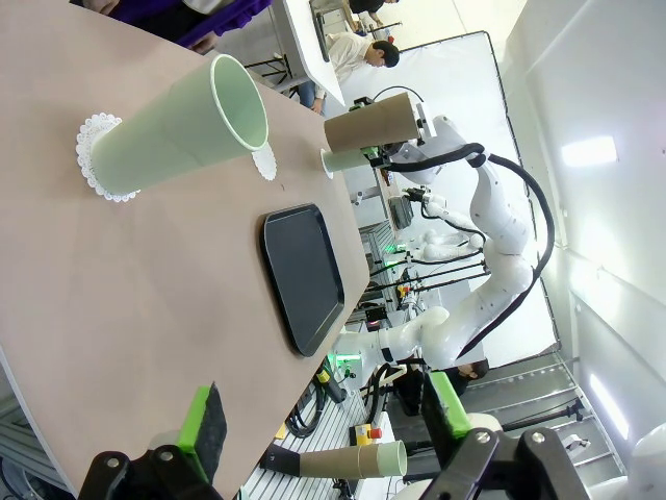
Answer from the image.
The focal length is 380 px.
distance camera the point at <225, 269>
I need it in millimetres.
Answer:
Looks like 507 mm.
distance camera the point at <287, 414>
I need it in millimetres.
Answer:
Looks like 556 mm.
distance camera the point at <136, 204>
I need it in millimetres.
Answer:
Looks like 363 mm.
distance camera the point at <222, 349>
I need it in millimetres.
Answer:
Looks like 448 mm.
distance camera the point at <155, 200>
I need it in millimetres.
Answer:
Looks like 395 mm.
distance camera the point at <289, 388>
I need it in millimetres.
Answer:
Looks like 591 mm.
